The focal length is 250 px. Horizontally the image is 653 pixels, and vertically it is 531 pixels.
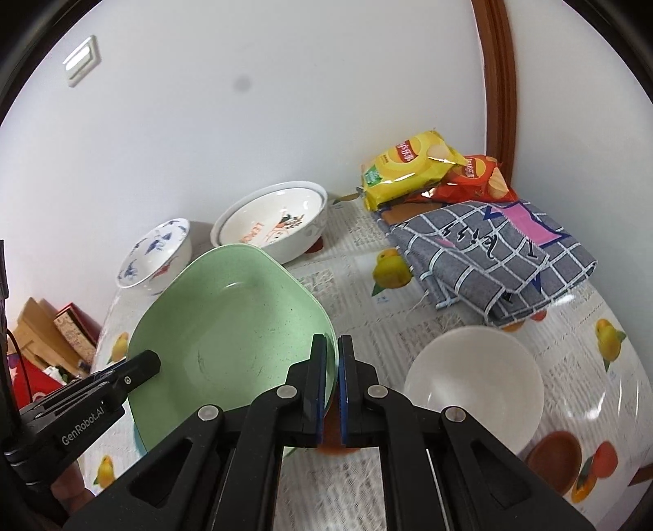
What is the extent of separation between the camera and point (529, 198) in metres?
0.438

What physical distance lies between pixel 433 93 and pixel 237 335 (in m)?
0.540

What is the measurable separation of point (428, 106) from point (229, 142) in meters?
0.395

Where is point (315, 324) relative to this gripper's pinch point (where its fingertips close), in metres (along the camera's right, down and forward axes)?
(-0.010, -0.011, 0.009)

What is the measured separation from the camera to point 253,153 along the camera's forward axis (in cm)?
40.5

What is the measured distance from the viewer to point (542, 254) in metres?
0.252

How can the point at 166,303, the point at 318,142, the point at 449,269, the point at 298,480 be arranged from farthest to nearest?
the point at 318,142, the point at 449,269, the point at 298,480, the point at 166,303

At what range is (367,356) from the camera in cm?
25.7

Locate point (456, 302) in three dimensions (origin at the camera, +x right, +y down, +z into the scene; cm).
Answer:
(14.6, 2.8, 27.0)

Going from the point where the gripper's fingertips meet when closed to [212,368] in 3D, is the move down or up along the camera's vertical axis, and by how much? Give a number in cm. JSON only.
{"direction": "down", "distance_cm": 2.3}

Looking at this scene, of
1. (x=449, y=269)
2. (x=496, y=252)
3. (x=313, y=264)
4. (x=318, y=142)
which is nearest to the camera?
(x=449, y=269)

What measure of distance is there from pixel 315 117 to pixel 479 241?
13.47 inches

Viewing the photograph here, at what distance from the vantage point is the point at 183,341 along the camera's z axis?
0.522ft

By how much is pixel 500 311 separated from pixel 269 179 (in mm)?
436

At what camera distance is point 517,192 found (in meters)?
0.474

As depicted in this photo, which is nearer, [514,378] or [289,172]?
[514,378]

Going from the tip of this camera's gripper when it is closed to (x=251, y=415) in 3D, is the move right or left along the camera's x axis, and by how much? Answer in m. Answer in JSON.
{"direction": "left", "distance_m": 0.025}

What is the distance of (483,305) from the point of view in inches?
7.87

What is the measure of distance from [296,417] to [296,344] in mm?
71

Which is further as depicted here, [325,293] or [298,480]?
[325,293]

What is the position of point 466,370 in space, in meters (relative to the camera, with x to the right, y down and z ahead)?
(0.125, 0.085, 0.198)

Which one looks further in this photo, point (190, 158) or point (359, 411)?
point (190, 158)

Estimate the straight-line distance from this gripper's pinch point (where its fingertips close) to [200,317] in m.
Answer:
0.107

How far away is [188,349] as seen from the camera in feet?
0.512

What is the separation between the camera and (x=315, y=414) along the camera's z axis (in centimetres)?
7.1

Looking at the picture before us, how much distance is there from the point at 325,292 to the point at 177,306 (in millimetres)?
198

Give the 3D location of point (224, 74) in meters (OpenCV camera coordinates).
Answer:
(-0.181, -0.344, 0.291)
